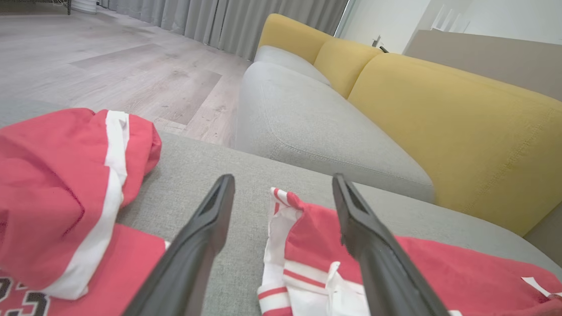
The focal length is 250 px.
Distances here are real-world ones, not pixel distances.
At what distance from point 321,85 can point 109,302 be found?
4.430 ft

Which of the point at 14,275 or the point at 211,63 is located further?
the point at 211,63

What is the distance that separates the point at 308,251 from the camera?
0.18 meters

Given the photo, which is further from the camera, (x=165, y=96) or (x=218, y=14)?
(x=218, y=14)

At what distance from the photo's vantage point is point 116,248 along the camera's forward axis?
15.6cm

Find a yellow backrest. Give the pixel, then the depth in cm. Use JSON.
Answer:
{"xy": [462, 121], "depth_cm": 76.1}

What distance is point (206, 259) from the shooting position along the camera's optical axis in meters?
0.07

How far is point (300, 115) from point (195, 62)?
1.92 m

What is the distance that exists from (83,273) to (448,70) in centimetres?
119.4

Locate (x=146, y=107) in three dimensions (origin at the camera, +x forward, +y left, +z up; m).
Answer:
(1.189, 0.655, 0.247)

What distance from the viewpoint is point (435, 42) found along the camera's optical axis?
1.44 meters

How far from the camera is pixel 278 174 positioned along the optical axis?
1.159 ft

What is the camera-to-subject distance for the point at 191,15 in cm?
315.7

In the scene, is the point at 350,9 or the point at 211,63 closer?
the point at 211,63

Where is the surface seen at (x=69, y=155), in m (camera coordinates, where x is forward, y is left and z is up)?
(0.173, 0.154, 0.002)

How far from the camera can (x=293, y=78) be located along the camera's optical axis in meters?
1.17

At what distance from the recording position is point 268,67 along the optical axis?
4.243 ft

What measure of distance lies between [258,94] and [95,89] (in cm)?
85.0
